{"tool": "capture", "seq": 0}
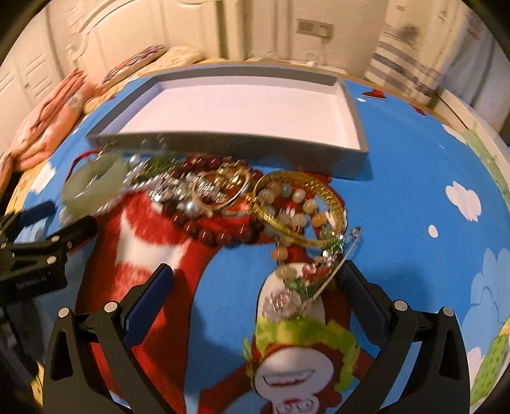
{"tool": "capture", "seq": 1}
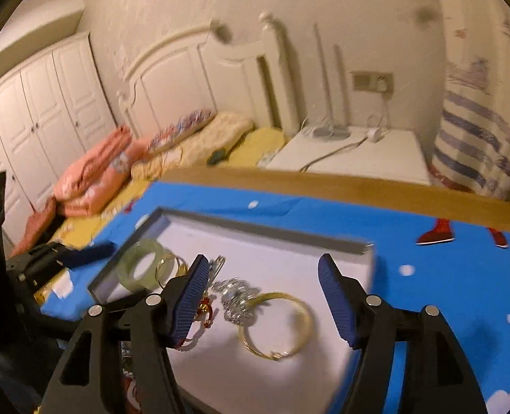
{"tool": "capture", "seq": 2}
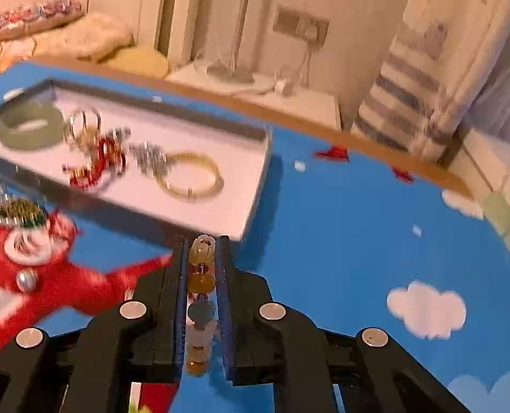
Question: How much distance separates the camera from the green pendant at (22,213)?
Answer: 8.1 in

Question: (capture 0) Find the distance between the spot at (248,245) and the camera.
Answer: 4.8 in

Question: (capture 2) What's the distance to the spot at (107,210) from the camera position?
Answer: 8.6 in

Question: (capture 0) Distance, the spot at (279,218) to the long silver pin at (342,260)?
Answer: 1.8 in

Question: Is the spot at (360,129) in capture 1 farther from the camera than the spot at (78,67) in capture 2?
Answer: yes

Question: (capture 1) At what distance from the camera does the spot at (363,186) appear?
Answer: 10.4 in

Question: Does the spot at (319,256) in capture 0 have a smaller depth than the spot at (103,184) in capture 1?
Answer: yes

